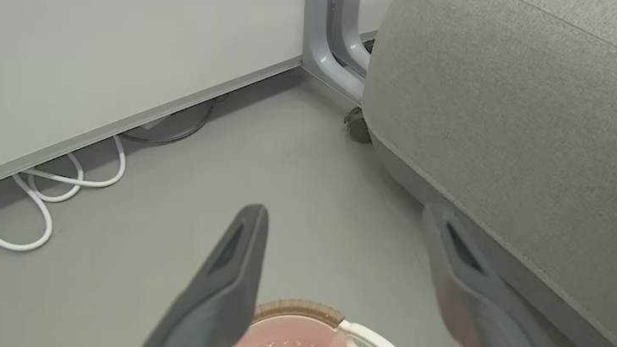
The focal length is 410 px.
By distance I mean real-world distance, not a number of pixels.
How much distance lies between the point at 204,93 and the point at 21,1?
251mm

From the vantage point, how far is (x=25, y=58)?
473 mm

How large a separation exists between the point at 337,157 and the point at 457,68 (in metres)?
0.313

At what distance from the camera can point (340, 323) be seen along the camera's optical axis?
0.318 meters

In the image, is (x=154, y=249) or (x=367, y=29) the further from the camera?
(x=367, y=29)

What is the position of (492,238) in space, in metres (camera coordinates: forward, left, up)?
(0.429, -0.201, -0.071)

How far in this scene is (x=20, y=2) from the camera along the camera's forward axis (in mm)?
439

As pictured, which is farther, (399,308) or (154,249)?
(154,249)

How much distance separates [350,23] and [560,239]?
0.536 metres

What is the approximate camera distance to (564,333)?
1.335ft

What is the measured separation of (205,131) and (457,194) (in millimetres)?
431

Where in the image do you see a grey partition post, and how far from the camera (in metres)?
(333, 8), 0.719 metres

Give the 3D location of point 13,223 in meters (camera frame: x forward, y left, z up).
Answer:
(0.563, 0.378, -0.065)

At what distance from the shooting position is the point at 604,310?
33.9 centimetres

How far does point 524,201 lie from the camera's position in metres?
0.373

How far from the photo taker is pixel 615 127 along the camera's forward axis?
288 millimetres

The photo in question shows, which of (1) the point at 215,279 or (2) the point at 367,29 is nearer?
(1) the point at 215,279

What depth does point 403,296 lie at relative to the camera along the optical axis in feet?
1.663
